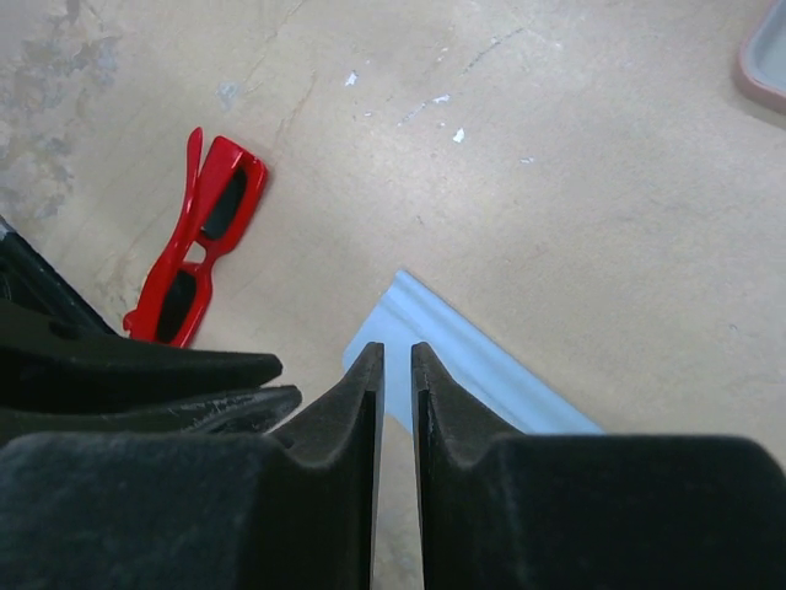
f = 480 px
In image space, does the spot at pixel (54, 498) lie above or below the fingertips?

The spot at pixel (54, 498) appears below the fingertips in the image.

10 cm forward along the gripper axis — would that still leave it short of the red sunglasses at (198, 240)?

yes

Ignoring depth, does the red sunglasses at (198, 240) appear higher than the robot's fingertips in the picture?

Yes.

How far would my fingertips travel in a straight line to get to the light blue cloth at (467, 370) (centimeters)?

The distance separating the light blue cloth at (467, 370) from the fingertips is 10.5 cm.

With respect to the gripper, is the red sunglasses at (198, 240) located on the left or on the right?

From the hand's current position, the red sunglasses at (198, 240) is to the left.

